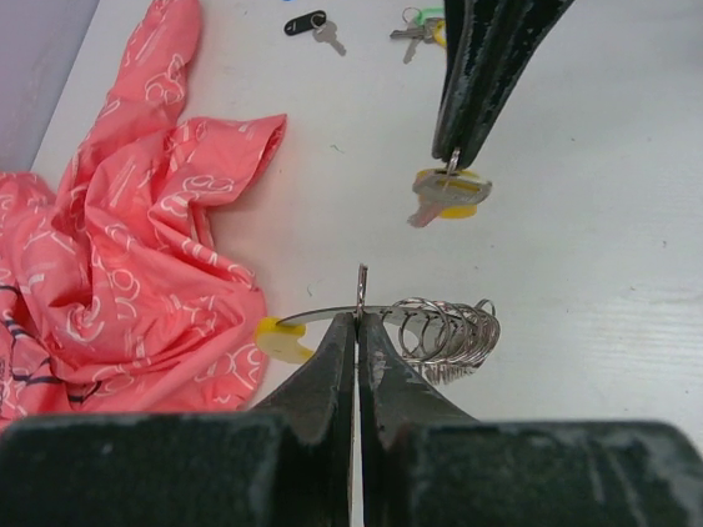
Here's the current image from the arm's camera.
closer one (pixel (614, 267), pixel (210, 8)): Pixel (614, 267)
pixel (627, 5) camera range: 0.400 meters
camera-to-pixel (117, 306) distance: 0.374 meters
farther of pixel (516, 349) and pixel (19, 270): Pixel (19, 270)
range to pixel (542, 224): 0.362 meters
